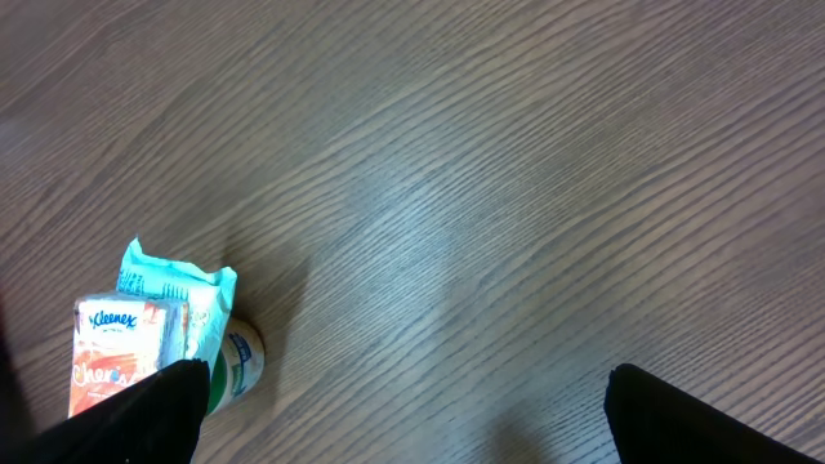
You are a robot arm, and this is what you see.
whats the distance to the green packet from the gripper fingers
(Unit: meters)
0.220 m
